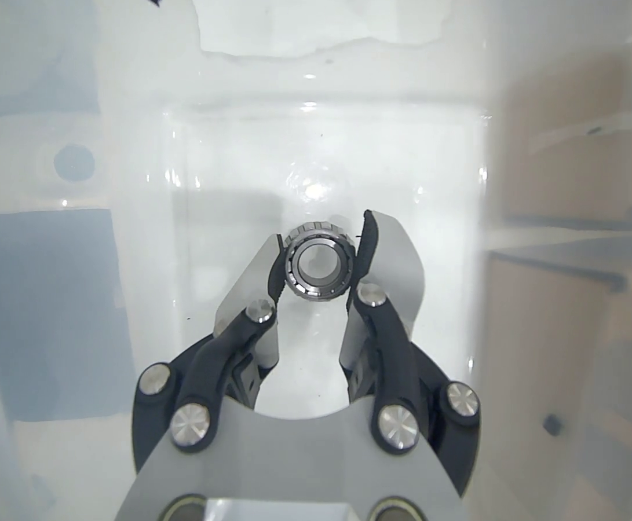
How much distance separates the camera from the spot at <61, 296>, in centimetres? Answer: About 14.0 cm from the camera.
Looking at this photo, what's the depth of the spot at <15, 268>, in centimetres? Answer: 13.4 cm or so.
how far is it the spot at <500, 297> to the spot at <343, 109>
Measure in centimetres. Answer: It comes to 13.1 cm.
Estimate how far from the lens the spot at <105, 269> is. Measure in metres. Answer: Looks like 0.139 m.
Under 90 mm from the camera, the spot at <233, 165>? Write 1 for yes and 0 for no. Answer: 0
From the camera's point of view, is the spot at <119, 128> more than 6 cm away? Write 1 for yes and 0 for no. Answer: 1
